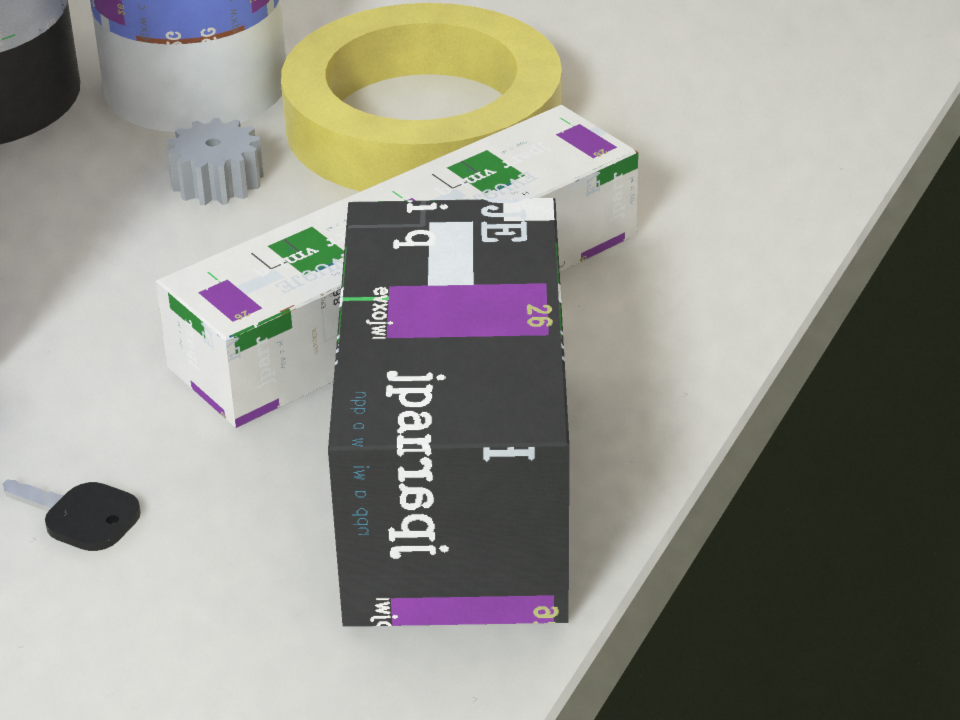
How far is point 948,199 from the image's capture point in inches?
47.76

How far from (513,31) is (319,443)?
0.241 m

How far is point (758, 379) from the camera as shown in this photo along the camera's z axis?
72.7 centimetres

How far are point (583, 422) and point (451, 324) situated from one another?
0.090 metres

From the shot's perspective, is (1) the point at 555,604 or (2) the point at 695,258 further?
(2) the point at 695,258

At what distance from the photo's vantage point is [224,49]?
2.768 ft

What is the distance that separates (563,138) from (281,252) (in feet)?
0.393

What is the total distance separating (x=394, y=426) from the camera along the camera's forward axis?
1.973 feet

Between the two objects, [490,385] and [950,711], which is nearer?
[490,385]

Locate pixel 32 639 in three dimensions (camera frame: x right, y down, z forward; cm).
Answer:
(-13.2, 8.3, 63.6)

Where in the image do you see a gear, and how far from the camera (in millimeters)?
(215, 161), 812 millimeters

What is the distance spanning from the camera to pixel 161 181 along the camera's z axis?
2.733 feet

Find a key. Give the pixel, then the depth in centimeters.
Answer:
(82,512), 67.6 centimeters

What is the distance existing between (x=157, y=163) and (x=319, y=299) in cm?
16.5

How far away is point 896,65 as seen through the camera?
2.925 feet

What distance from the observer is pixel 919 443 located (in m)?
1.321

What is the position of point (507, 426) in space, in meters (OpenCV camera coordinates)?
(0.008, 0.019, 0.600)

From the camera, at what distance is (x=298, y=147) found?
0.839 m

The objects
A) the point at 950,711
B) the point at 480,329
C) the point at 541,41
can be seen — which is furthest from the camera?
the point at 950,711
